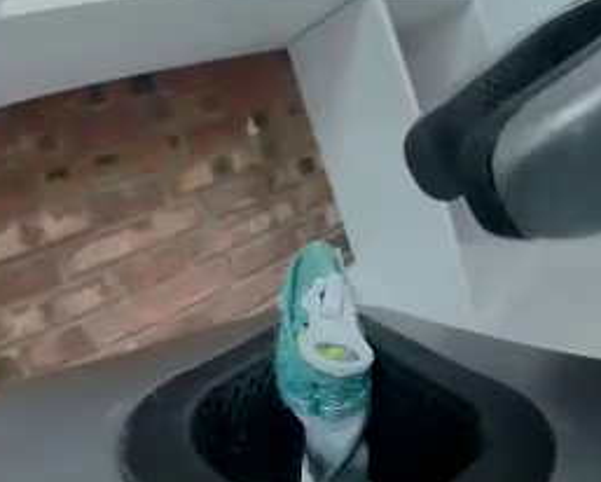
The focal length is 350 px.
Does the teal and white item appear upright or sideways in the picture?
It appears upright in the picture.
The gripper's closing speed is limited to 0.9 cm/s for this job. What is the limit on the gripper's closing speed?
The closing speed is limited to 0.9 cm/s.
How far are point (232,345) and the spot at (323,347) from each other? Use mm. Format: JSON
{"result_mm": 23}
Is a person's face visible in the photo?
No, no face is visible in the photo.
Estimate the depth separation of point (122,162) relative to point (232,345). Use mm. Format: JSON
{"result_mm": 428}
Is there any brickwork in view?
Yes, there is.
